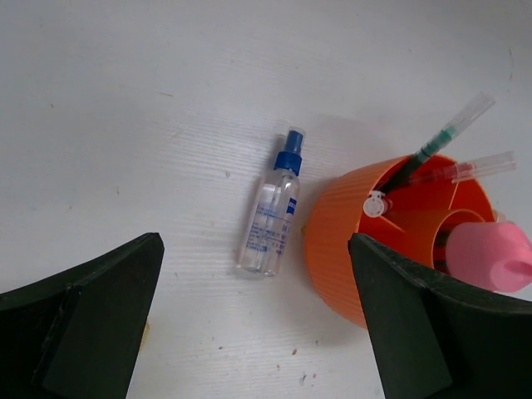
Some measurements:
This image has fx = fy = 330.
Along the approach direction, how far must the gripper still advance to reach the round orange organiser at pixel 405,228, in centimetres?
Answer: 5.2
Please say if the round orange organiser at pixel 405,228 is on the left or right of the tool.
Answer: right
